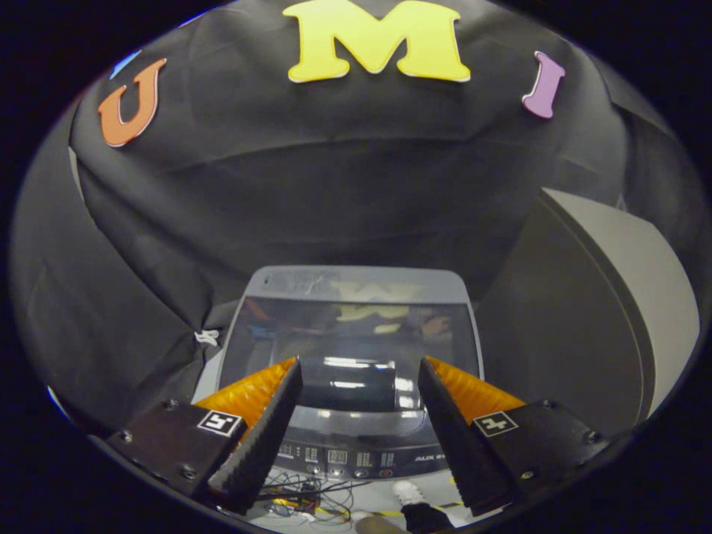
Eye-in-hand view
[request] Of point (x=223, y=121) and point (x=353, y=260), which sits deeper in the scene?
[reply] point (x=353, y=260)
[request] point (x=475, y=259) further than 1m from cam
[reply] no
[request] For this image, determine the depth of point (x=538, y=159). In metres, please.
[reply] 0.349m
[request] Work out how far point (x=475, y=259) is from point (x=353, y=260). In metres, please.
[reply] 0.298m
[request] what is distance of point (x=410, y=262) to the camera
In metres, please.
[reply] 0.561m
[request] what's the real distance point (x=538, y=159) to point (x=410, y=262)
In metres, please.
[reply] 0.410m
